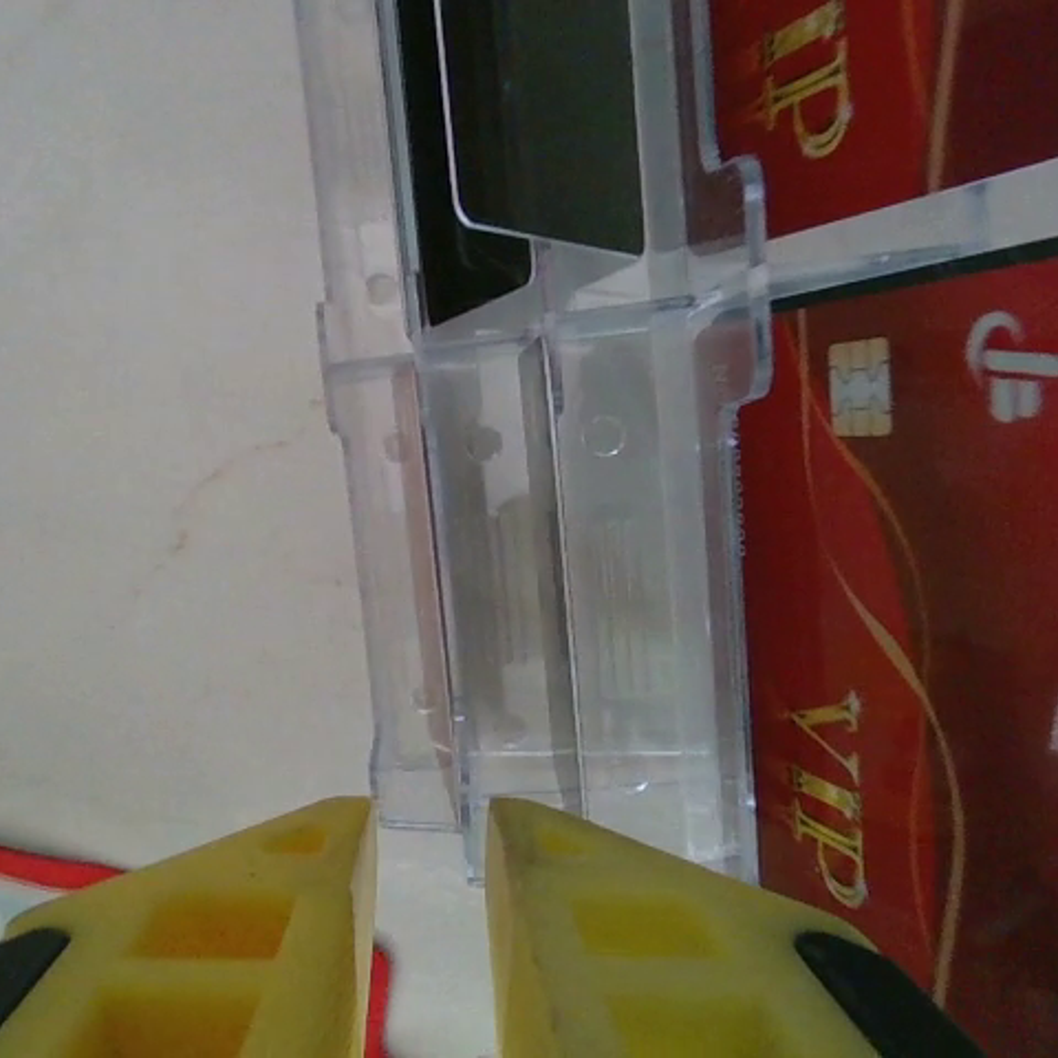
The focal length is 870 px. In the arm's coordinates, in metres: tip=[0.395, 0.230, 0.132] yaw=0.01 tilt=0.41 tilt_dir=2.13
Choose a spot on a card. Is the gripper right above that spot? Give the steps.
Card: pixel (931, 457)
Where the gripper would land: (534, 619)
Offset right in the image ≈ 0.050 m
Offset up in the image ≈ 0.041 m
Image right, in the arm's axes = (cos(yaw), sin(yaw)) = (cos(0.01), sin(0.01)) = (1.000, 0.010)
Image up, in the arm's axes = (-sin(yaw), cos(yaw)) = (-0.010, 1.000)
Move = offset right × image right + offset up × image up = 0.050 × (1.000, 0.010) + 0.041 × (-0.010, 1.000) = (0.050, 0.042) m
Target = tip + move = (0.395, 0.230) + (0.050, 0.042) = (0.445, 0.272) m
Distance to move = √(0.050² + 0.042²) = 0.065 m
Lined up (within 0.02 m)? 0.065 ≥ 0.02, so no
